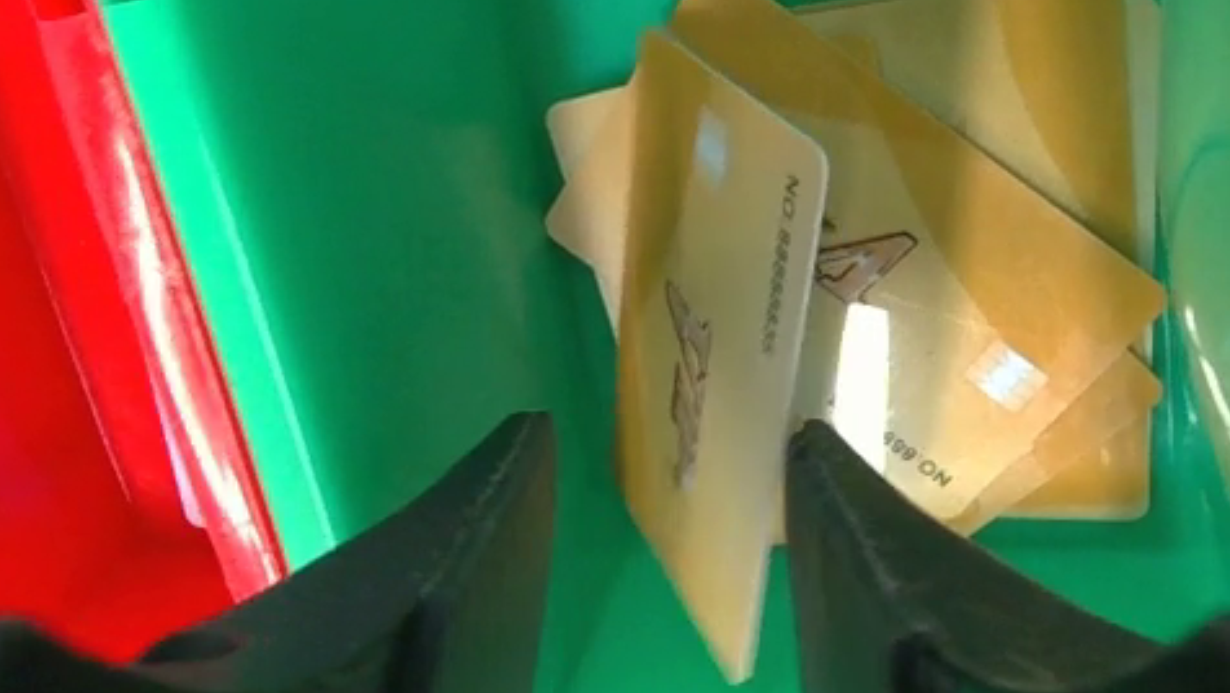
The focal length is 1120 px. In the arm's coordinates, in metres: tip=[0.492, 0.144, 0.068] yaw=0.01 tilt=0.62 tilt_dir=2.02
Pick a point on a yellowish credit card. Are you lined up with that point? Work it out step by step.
Yellowish credit card: at (724, 166)
Going straight down, the gripper lands at: (714, 366)
Gap right in the picture: about 0.000 m
Gap up in the picture: about 0.030 m
Picture right, in the arm's axes = (cos(yaw), sin(yaw)) = (cos(0.01), sin(0.01)) = (1.000, 0.010)
Picture up, in the arm's axes = (-sin(yaw), cos(yaw)) = (-0.010, 1.000)
Move = gap right * picture right + gap up * picture up = 0.000 * (1.000, 0.010) + 0.030 * (-0.010, 1.000) = (0.000, 0.030) m
New position = tip + move = (0.492, 0.144) + (0.000, 0.030) = (0.492, 0.174) m
Distance to move = sqrt(0.000^2 + 0.030^2) = 0.030 m
Lined up (within 0.02 m)? 0.030 >= 0.02, so no
